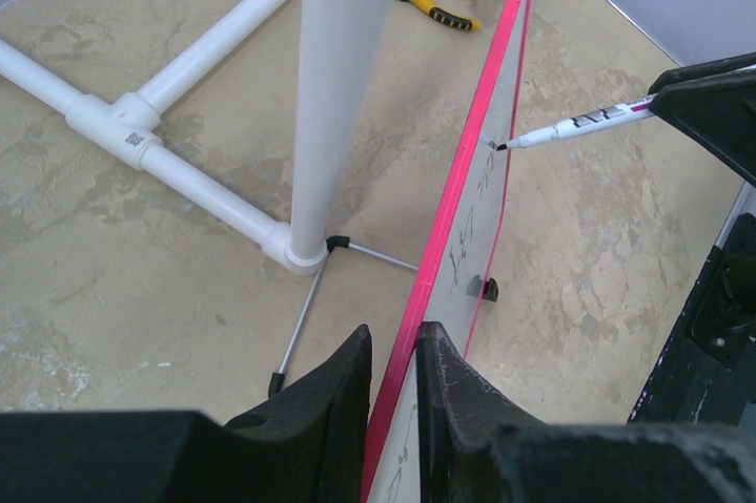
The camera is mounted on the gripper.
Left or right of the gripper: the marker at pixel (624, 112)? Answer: Right
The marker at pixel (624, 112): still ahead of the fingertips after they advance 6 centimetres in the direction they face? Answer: Yes
